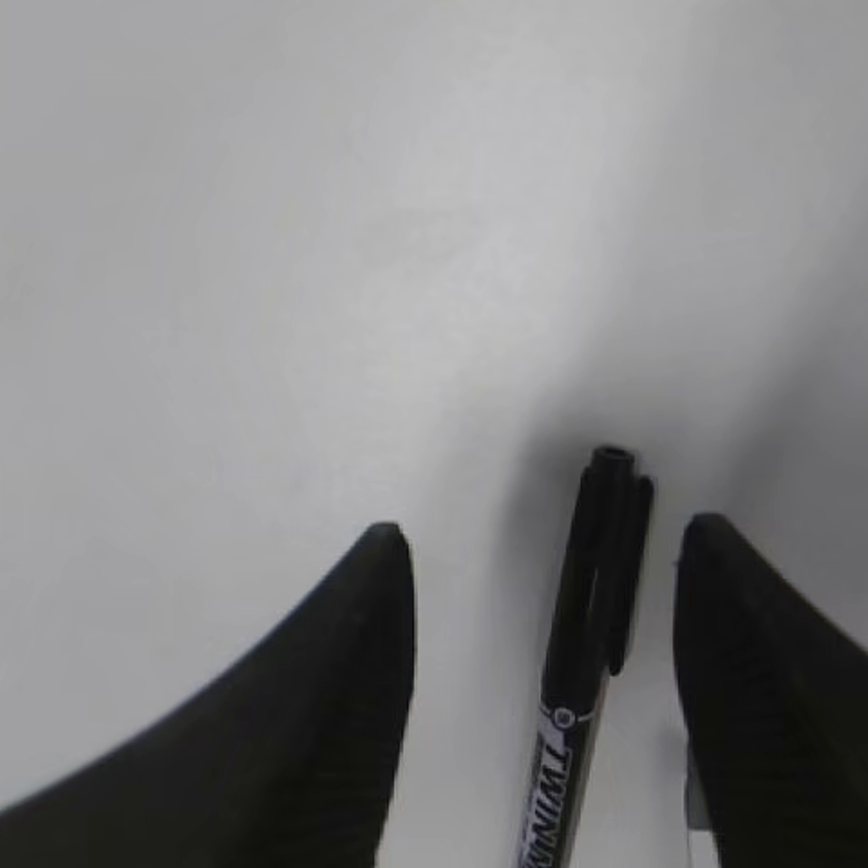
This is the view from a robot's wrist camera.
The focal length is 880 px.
How far in the gripper's pointing direction does the pen at [588, 633] lie beyond the fingertips?
A) 3 cm
B) 4 cm
Answer:
A) 3 cm
To get the tool pointing straight at the pen at [588, 633], which way do I go and by how much?
A) 1 cm to the right, then 3 cm down
B) 1 cm to the right, then 3 cm up
Answer:
A) 1 cm to the right, then 3 cm down
